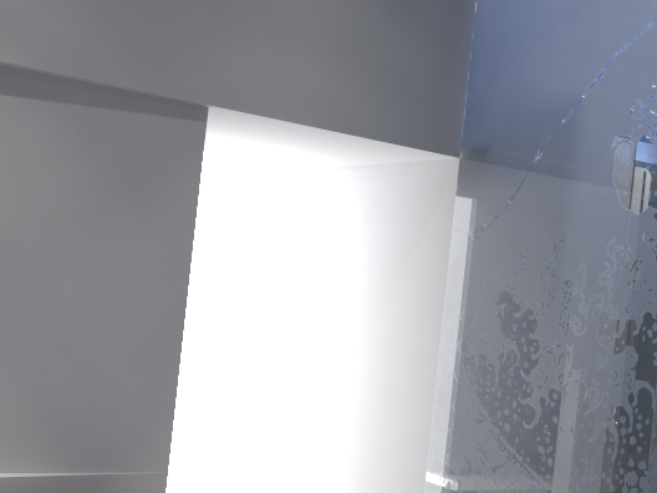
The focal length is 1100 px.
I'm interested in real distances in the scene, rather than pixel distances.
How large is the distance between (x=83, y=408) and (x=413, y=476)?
1.26 meters

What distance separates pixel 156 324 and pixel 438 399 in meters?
1.04

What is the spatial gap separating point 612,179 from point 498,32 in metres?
0.80

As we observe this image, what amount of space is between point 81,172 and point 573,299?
1.47 metres

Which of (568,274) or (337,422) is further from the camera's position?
(337,422)

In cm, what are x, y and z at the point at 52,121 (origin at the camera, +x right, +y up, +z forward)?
(-76, 34, 313)

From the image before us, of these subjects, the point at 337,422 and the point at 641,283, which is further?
the point at 337,422

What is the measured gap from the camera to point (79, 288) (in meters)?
3.18

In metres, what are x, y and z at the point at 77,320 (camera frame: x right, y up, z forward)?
(-0.70, -0.21, 3.18)

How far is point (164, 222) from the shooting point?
3.30 meters

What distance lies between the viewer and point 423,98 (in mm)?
3758

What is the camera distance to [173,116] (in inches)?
130

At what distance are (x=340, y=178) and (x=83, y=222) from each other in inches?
61.5

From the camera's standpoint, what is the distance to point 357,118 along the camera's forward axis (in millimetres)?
3616

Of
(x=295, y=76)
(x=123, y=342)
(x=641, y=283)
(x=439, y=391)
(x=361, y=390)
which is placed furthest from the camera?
(x=361, y=390)

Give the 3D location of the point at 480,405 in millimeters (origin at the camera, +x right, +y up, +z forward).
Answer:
(498, -518, 3565)

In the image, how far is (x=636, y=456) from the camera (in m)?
2.96

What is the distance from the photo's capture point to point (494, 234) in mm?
3605

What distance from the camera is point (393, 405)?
403 cm

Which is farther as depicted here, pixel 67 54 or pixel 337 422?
pixel 337 422

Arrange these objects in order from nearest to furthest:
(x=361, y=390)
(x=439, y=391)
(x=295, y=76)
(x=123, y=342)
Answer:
1. (x=123, y=342)
2. (x=295, y=76)
3. (x=439, y=391)
4. (x=361, y=390)

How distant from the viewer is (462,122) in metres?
3.85

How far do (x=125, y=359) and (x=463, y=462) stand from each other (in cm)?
116
